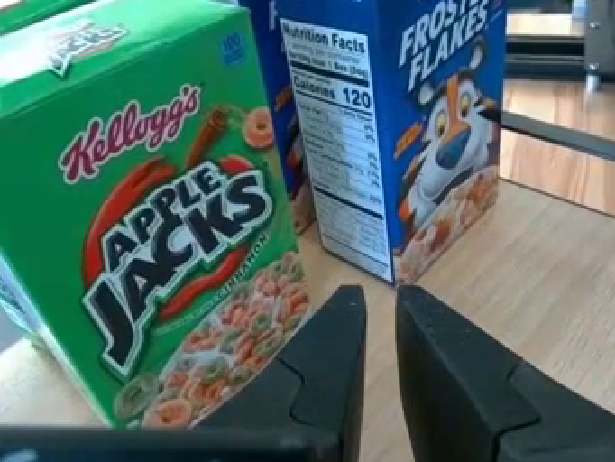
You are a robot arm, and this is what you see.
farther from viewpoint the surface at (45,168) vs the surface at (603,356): The surface at (603,356)
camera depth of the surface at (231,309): 17.1 cm
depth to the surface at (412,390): 9.0 cm
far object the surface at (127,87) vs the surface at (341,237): The surface at (341,237)
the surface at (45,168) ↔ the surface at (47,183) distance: 0.3 cm
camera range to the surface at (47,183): 11.9 cm
